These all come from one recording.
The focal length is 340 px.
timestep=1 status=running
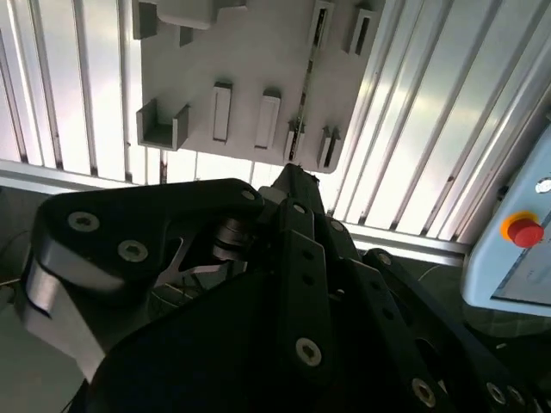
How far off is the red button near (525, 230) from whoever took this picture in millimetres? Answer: approx. 339 mm
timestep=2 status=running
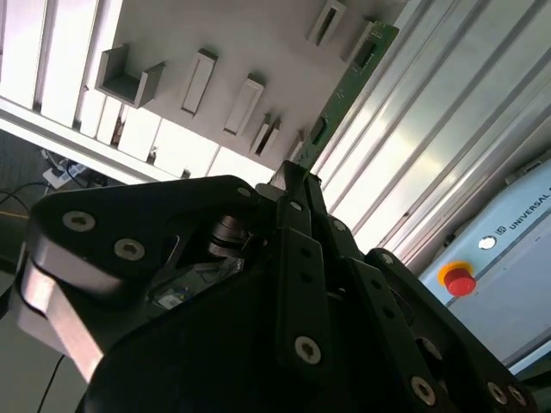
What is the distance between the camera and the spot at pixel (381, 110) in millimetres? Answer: approx. 325 mm
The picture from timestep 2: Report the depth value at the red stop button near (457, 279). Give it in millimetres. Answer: approx. 353 mm
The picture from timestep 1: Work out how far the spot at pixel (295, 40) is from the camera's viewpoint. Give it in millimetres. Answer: approx. 302 mm
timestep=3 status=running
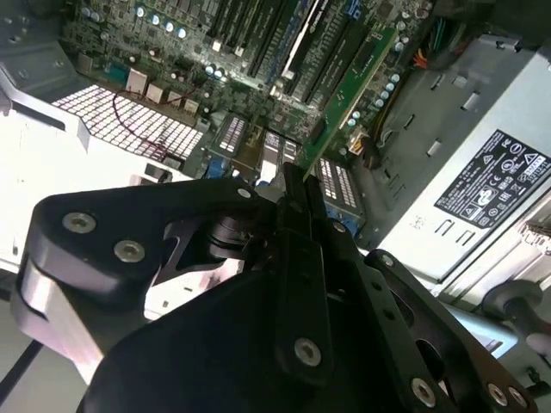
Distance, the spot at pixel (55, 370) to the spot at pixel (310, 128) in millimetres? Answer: approx. 2059 mm
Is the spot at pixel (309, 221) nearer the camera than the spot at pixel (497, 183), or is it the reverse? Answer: the spot at pixel (309, 221)
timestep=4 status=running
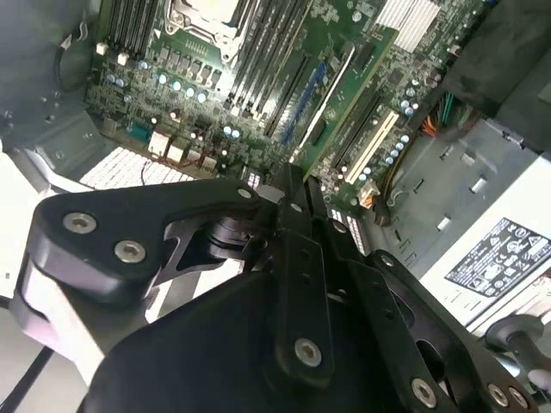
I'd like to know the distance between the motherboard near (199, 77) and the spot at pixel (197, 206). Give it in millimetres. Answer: approx. 275 mm
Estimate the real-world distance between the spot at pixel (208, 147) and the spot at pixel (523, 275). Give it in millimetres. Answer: approx. 308 mm
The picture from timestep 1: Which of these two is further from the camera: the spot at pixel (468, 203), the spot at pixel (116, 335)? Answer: the spot at pixel (468, 203)
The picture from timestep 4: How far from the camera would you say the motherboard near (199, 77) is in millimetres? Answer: approx. 335 mm
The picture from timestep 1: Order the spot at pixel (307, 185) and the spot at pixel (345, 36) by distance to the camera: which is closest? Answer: the spot at pixel (307, 185)
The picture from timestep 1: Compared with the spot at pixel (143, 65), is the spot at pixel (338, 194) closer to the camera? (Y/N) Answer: N
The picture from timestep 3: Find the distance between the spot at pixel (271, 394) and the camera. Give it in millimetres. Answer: approx. 60 mm
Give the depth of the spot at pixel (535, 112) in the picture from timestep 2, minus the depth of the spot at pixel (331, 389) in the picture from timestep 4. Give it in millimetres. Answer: 254 mm
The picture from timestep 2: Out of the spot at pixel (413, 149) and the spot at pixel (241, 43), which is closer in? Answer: the spot at pixel (241, 43)
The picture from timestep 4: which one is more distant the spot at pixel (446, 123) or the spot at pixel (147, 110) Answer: the spot at pixel (147, 110)
